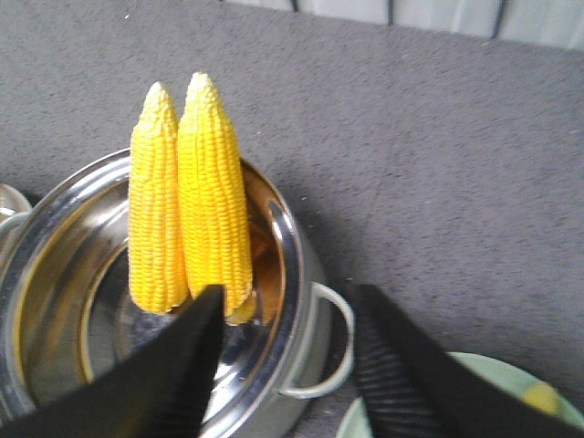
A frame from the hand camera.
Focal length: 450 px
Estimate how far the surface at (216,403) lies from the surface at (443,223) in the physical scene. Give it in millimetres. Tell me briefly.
The distance separating the surface at (443,223) and the surface at (216,403) is roughly 272 mm.
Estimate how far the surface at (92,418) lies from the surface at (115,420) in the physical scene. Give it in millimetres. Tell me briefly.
The distance separating the surface at (115,420) and the surface at (92,418) is roughly 3 mm.
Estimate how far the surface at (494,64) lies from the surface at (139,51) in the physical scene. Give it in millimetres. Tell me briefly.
The distance separating the surface at (139,51) and the surface at (494,64) is roughly 463 mm.
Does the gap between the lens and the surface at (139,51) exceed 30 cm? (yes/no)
Yes.
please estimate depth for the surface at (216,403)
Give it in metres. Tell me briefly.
The depth of the surface at (216,403) is 0.275 m.
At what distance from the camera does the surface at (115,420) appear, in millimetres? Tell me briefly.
Along the camera's viewing axis, the surface at (115,420) is 60 mm out.
